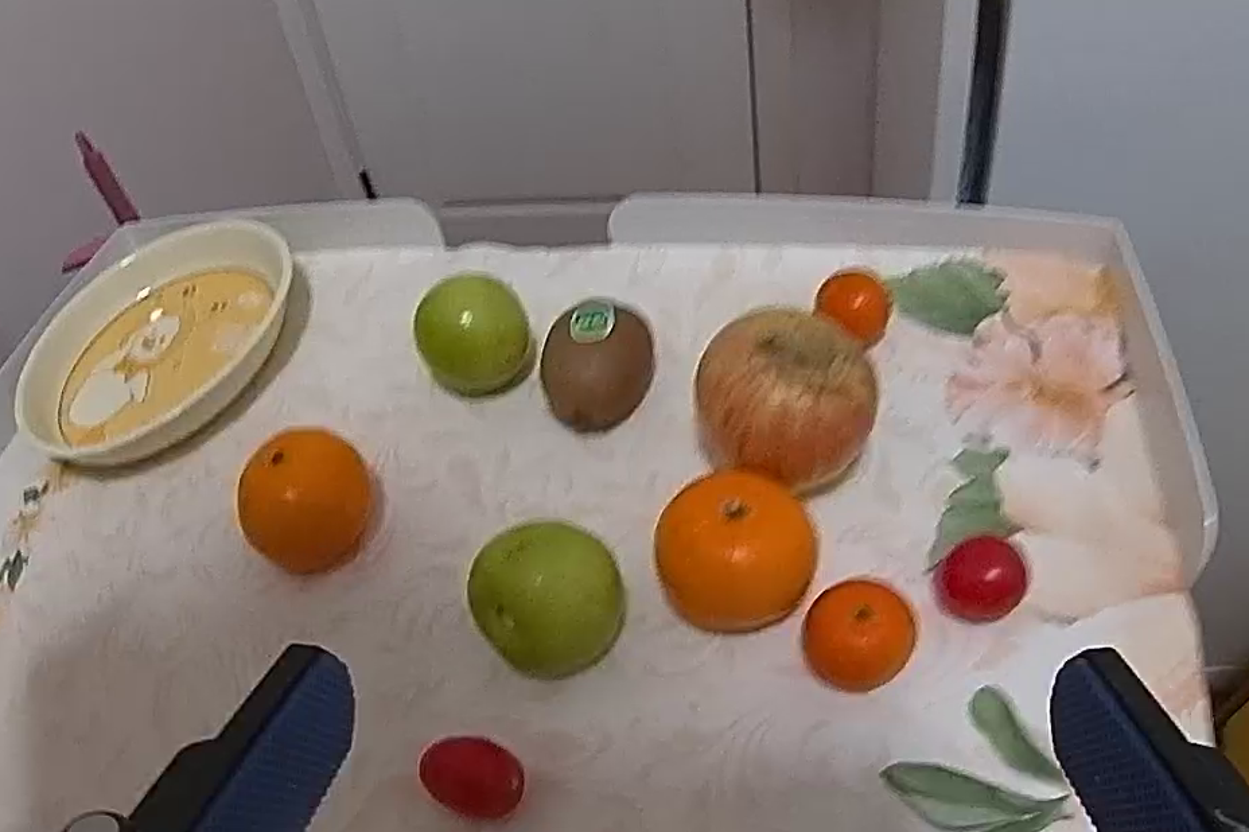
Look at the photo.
With y measured upward from the image's bottom edge, which of the kiwi or the cherry tomato at x=467, y=776 comes first when sorting by y descending?
the kiwi
Sliding a ruler held flat across the picture from its bottom edge upward, which of the kiwi or the cherry tomato at x=467, y=776 does the ruler reach first?
the cherry tomato
